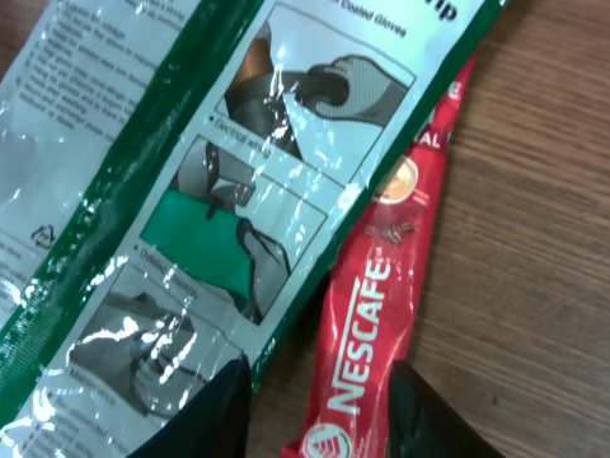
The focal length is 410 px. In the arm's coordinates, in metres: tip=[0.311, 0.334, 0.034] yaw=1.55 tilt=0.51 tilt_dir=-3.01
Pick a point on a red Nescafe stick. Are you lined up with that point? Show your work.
Red Nescafe stick: pixel (355, 344)
Spot straight below the gripper: (327, 350)
Gap right in the image ≈ 0.008 m
Gap up in the image ≈ 0.002 m
Image right, in the arm's axes = (cos(yaw), sin(yaw)) = (cos(1.55), sin(1.55)) = (0.021, 1.000)
Image up, in the arm's axes = (-sin(yaw), cos(yaw)) = (-1.000, 0.021)
Move = gap right · image right + gap up · image up = 0.008 · (0.021, 1.000) + 0.002 · (-1.000, 0.021) = (-0.002, 0.008) m
Target = tip + move = (0.311, 0.334) + (-0.002, 0.008) = (0.309, 0.342) m
Length of the move = √((-0.002)² + 0.008²) = 0.008 m
Lined up (within 0.02 m)? 0.008 < 0.02, so yes
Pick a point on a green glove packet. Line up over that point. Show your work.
Green glove packet: pixel (170, 191)
Spot straight below the gripper: (327, 350)
Gap right in the image ≈ -0.050 m
Gap up in the image ≈ 0.049 m
Image right, in the arm's axes = (cos(yaw), sin(yaw)) = (cos(1.55), sin(1.55)) = (0.021, 1.000)
Image up, in the arm's axes = (-sin(yaw), cos(yaw)) = (-1.000, 0.021)
Move = gap right · image right + gap up · image up = -0.050 · (0.021, 1.000) + 0.049 · (-1.000, 0.021) = (-0.050, -0.049) m
Target = tip + move = (0.311, 0.334) + (-0.050, -0.049) = (0.261, 0.285) m
Length of the move = √((-0.050)² + (-0.049)²) = 0.070 m
Lined up already (within 0.02 m)? 0.070 ≥ 0.02, so no
